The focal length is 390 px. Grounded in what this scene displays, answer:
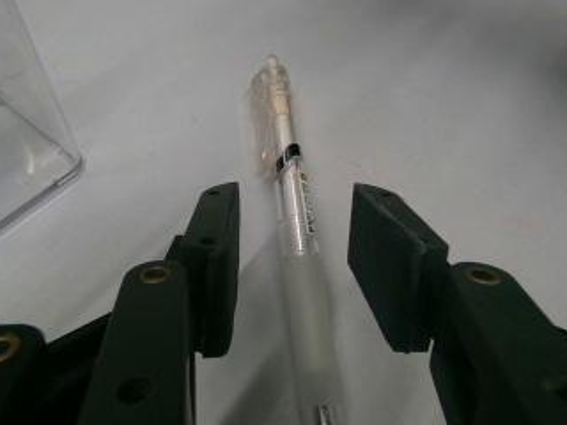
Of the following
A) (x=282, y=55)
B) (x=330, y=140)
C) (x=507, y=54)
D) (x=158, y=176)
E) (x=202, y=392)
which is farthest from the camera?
(x=507, y=54)

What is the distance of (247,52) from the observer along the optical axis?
0.177 m

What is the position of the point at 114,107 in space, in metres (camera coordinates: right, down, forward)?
(-0.066, -0.041, 0.147)

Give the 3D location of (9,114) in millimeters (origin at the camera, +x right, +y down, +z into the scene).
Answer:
(-101, -36, 137)

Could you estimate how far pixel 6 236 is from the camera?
11.3 centimetres

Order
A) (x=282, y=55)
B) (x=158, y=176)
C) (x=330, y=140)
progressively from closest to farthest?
(x=158, y=176) → (x=330, y=140) → (x=282, y=55)

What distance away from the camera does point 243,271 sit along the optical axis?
11.7 cm

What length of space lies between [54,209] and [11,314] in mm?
34

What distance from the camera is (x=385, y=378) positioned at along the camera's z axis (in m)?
0.106

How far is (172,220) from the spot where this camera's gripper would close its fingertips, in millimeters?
43

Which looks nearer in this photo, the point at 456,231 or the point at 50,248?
the point at 50,248

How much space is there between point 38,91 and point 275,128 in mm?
95

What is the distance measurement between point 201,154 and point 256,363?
2.98 inches

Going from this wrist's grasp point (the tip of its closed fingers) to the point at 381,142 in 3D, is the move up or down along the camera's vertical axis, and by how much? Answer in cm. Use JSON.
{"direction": "up", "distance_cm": 3.0}

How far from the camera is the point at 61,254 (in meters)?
0.112

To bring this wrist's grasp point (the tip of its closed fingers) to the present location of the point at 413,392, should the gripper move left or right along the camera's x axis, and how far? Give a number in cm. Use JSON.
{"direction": "right", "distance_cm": 2.9}

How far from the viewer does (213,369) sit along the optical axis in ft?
0.331

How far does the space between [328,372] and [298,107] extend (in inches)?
4.17

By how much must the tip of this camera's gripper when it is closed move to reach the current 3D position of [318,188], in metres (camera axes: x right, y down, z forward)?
(0.007, -0.011, 0.028)

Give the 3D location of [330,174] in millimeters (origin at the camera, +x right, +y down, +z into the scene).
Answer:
(17, -14, 144)

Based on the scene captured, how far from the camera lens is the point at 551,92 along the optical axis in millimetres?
192

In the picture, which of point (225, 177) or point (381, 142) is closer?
point (225, 177)

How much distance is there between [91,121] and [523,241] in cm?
16.4

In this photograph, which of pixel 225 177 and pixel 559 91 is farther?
pixel 559 91

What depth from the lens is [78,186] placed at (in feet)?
0.412

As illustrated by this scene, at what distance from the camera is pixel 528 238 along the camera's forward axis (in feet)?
0.460

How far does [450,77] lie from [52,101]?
0.581ft
